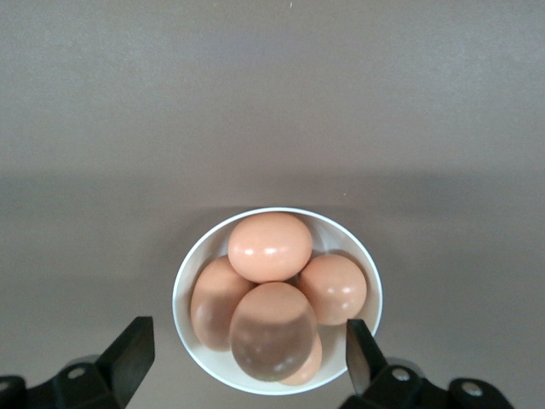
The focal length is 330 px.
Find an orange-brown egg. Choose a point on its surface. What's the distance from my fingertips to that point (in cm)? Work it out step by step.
Where the fingertips would meet: pixel (252, 325), depth ≈ 16.4 cm
Orange-brown egg: pixel (220, 287), depth ≈ 20.2 cm
Forward = object depth - fingertip depth = 20.2 - 16.4 = 3.8 cm
Right of the fingertips ≈ -2.2 cm
Down from the fingertips ≈ -1.0 cm
Total distance = √(forward² + right² + down²) = √(3.8² + (-2.2)² + (-1.0)²) = 4.5 cm
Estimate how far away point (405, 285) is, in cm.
23.9
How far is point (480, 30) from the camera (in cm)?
19.6
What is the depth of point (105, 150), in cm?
20.7
